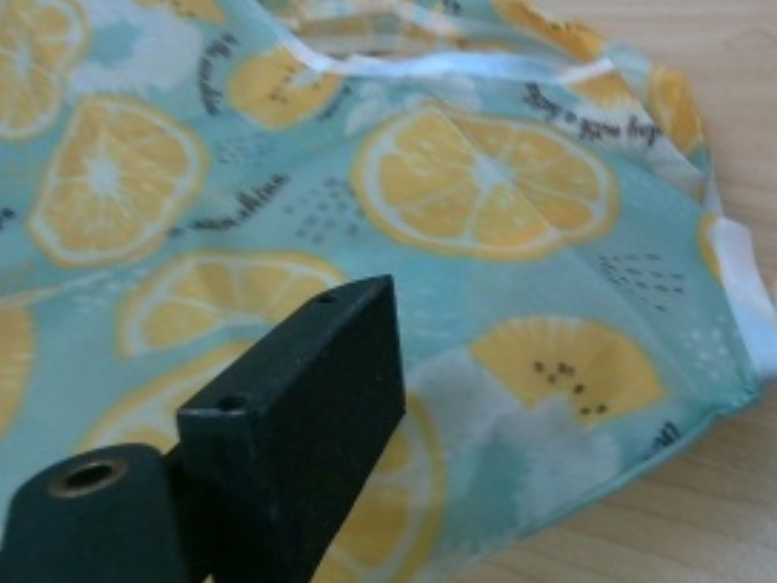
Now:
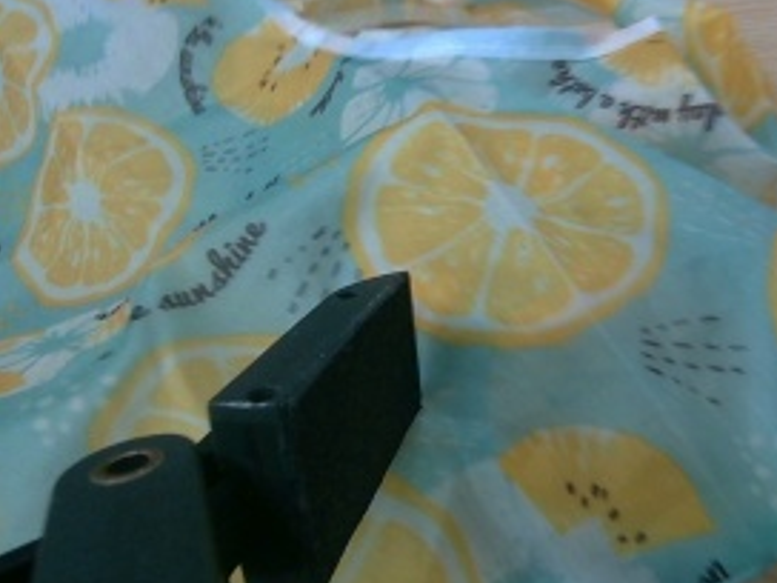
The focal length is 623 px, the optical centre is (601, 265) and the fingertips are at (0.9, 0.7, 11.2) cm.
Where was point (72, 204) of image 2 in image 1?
[90, 178]
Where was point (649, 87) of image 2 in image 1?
[605, 109]
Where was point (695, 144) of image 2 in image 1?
[639, 154]
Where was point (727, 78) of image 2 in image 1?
[675, 122]
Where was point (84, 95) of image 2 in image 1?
[110, 86]
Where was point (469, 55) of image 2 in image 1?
[459, 72]
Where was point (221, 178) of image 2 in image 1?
[232, 169]
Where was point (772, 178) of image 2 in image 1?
[698, 188]
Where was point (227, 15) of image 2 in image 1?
[244, 36]
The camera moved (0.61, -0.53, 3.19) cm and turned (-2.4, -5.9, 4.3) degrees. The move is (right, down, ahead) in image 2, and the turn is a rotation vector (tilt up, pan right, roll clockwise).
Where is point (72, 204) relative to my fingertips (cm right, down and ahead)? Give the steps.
Match in image 1: (90, 178)
Lens distortion: small
With the camera's turn undone = (90, 178) rotated by (2.4, 5.9, -4.3) degrees = (181, 192)
Parallax in x = 181 - 72 = 109 px
Pixels from centre = 181 - 601 = -420 px
Depth = (focal length * move right - pixels from centre * move ahead) / parallax = (623 * 0.61 - (-420) * 3.19) / 109 = (380.03 - (-1339.8)) / 109 = 1719.83 / 109 = 15.8 cm
Right of the camera: about -13.6 cm
Down from the camera: about -1.6 cm
Offset = (right, down, depth) - fingertips = (-13.6, -1.6, 15.8) - (0.9, 0.7, 11.2) = (-14.5, -2.3, 4.6) cm
Between the fingers? no
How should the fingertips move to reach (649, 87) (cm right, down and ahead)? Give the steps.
Match in image 1: (605, 109)
Lens distortion: small
With the camera's turn undone = (605, 109) rotated by (2.4, 5.9, -4.3) degrees = (657, 78)
Parallax in y = 78 - 87 = -9 px, too small to triangulate
Depth by eye: about 15.4 cm
Right of the camera = (x - centre x) * depth / focal length = (649 - 601) * 15.4 / 623 = 1.2 cm
Down from the camera = (y - centre y) * depth / focal length = (87 - 265) * 15.4 / 623 = -4.4 cm
Offset = (right, down, depth) - fingertips = (1.2, -4.4, 15.4) - (0.9, 0.7, 11.2) = (0.3, -5.1, 4.2) cm
Between the fingers? no
